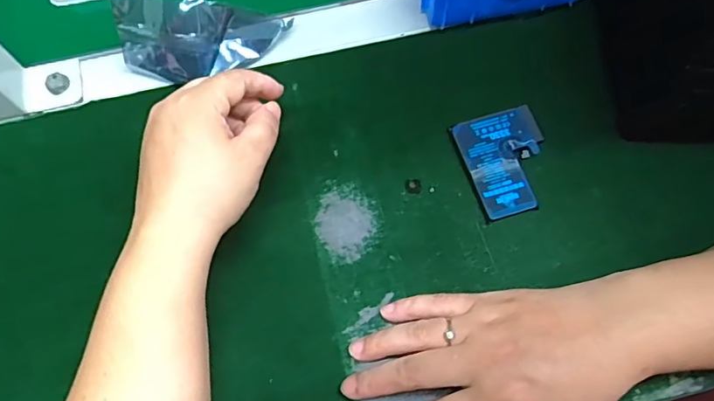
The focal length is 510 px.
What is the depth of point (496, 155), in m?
0.352
